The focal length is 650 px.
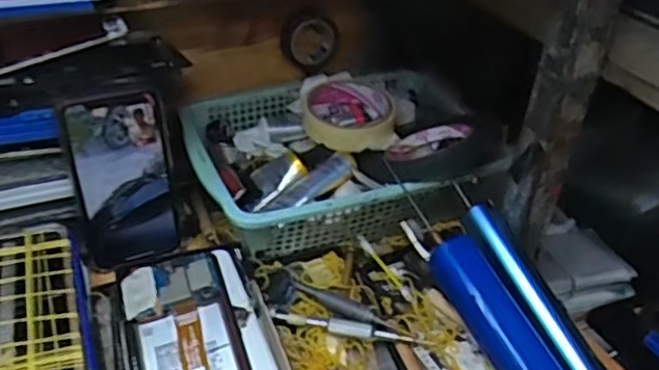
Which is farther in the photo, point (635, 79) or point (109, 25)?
point (109, 25)

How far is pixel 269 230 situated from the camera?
509 millimetres

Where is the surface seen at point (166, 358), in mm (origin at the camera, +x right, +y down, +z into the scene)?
(-105, 112, 418)

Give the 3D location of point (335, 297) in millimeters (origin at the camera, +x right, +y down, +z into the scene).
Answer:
(4, 83, 474)

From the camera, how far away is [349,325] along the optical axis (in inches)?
17.94

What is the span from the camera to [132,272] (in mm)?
476

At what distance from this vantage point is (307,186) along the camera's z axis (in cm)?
54.4

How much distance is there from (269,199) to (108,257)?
0.138 meters

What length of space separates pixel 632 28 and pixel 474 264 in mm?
185

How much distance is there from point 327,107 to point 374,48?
0.090 meters

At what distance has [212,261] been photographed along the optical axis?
0.485 metres

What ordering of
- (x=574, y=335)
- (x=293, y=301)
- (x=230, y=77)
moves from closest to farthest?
(x=574, y=335) < (x=293, y=301) < (x=230, y=77)

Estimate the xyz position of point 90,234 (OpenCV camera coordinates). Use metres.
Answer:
(-0.187, 0.039, 0.509)

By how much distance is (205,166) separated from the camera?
524 millimetres

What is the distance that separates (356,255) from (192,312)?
0.481 feet

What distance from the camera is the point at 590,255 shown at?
64.6cm

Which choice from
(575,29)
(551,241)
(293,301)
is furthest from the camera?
(551,241)

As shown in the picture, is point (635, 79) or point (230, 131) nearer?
point (635, 79)

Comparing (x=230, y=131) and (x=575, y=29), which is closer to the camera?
(x=575, y=29)

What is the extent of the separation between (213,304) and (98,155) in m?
0.140

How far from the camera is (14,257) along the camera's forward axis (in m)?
0.459

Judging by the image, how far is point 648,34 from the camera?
1.292ft
